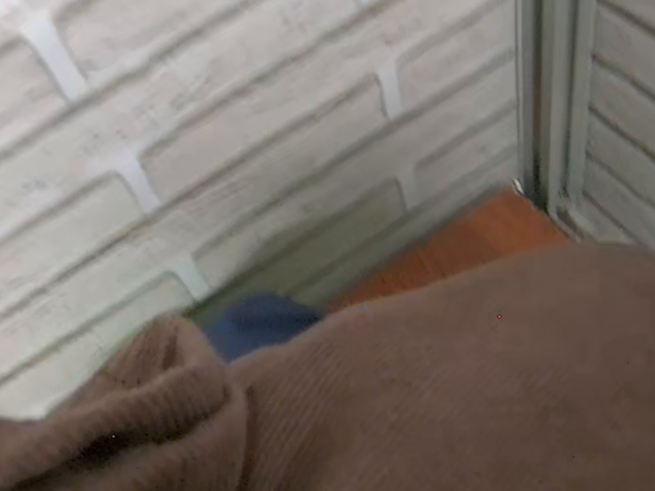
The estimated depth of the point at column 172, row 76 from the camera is 346 mm.
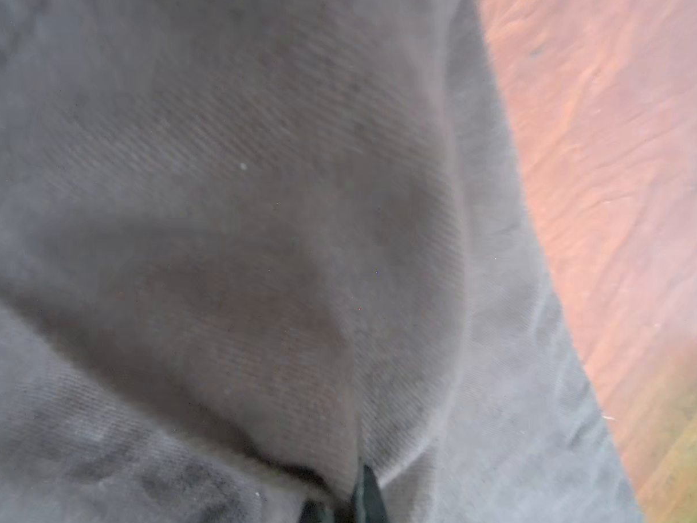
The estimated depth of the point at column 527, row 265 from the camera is 202 mm.
